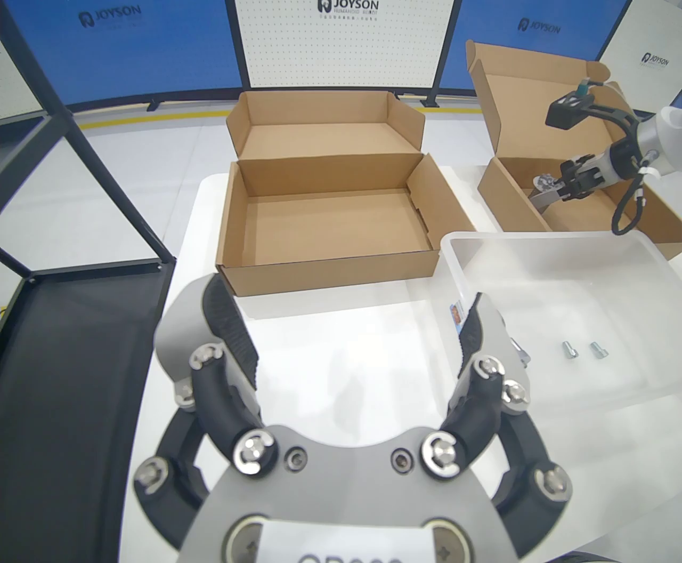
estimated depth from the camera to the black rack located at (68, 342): 408 millimeters
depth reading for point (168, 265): 493 millimeters
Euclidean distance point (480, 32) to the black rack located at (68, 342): 2472 millimeters
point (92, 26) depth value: 1178 millimeters
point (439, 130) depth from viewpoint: 1688 millimeters
